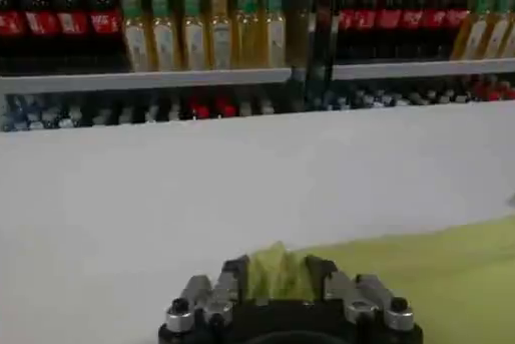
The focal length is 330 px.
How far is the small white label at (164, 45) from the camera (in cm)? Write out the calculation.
True size: about 10.8 cm
Edge pixels: (162, 25), (167, 69)
Size in the image = sqrt((167 - 162)^2 + (69 - 25)^2) = 44 px
Depth = focal length * true size / size in the image = 330 * 10.8 / 44 = 81.0 cm
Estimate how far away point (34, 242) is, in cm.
25.1
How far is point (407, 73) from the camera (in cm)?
100.1
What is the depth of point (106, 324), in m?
0.195
